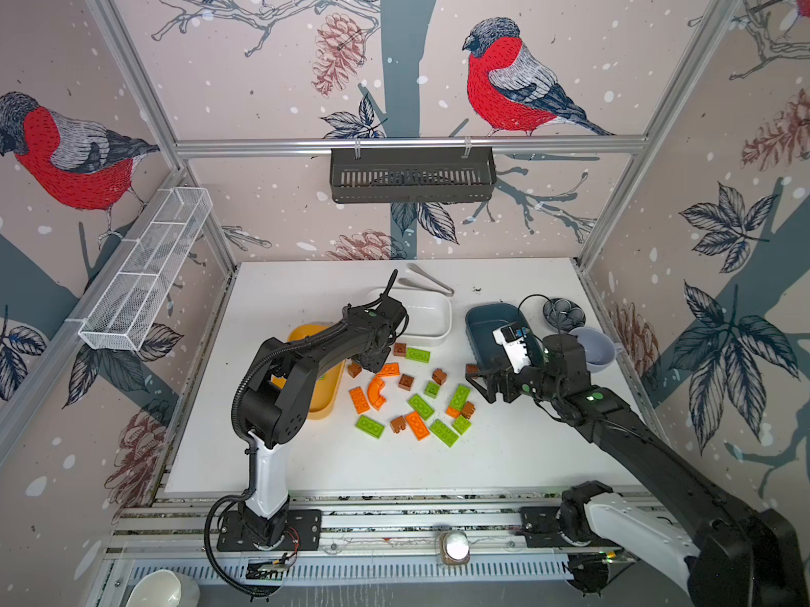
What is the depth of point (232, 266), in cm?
127.9
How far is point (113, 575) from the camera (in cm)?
70.4
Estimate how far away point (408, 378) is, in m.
0.948
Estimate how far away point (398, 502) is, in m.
0.799
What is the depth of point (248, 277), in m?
1.232
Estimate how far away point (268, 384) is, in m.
0.549
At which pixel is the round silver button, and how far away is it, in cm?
(455, 544), 63.5 cm
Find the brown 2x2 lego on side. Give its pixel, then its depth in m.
(438, 376), 0.951 m
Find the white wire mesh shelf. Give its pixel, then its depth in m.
(144, 267), 0.806 m
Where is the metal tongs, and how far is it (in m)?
(423, 279), 1.214 m
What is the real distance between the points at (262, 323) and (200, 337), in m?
0.202
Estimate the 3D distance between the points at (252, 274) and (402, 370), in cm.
61.6
